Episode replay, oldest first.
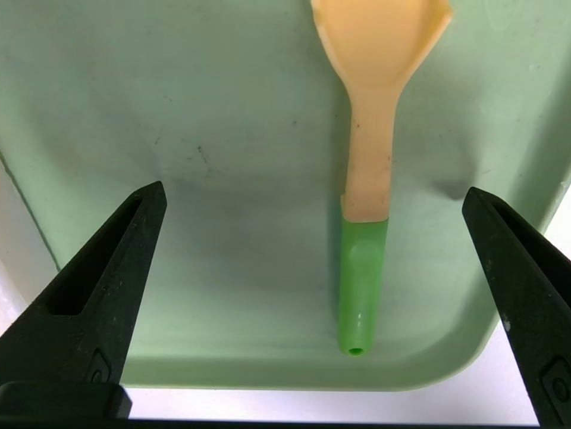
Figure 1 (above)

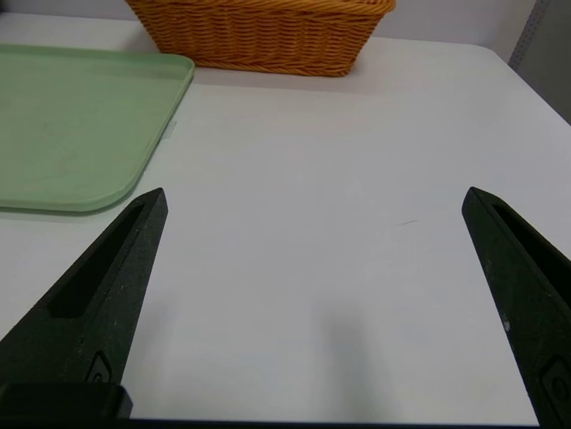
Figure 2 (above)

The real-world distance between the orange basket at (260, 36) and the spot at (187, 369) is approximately 35 centimetres.
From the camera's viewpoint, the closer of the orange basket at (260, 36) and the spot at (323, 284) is the spot at (323, 284).
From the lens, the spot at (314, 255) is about 24 centimetres away.
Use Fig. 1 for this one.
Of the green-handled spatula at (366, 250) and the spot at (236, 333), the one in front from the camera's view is the green-handled spatula at (366, 250).
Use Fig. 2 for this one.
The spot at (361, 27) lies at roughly 39 centimetres from the camera.
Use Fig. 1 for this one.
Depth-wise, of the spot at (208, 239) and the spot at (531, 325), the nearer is the spot at (531, 325).
